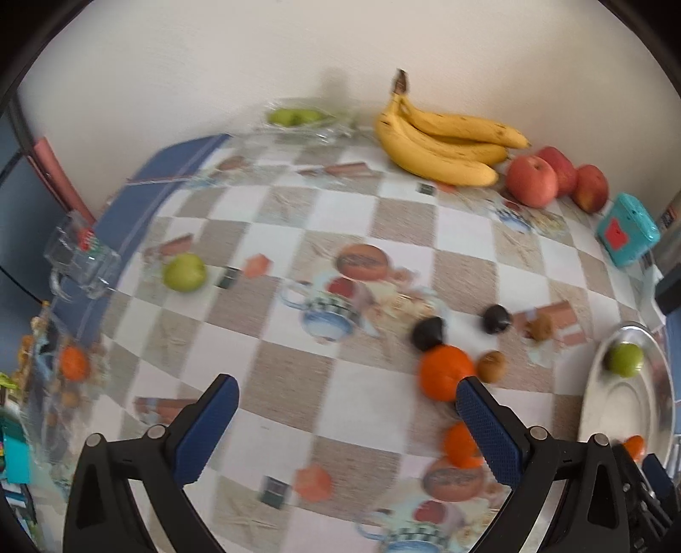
<question>Which has the lower depth value, the surface at 436,248 or the surface at 479,433? Answer in JSON.</question>
<answer>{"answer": "surface at 479,433"}</answer>
<question>What distance is there between the surface at 339,482 and the surface at 396,427, in cm? Roughly is fine. Answer in JSON.</question>
<answer>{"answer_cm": 6}</answer>
<question>Which is the far one, the surface at 339,482 or the surface at 247,400? Answer in JSON.</question>
<answer>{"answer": "surface at 247,400"}</answer>
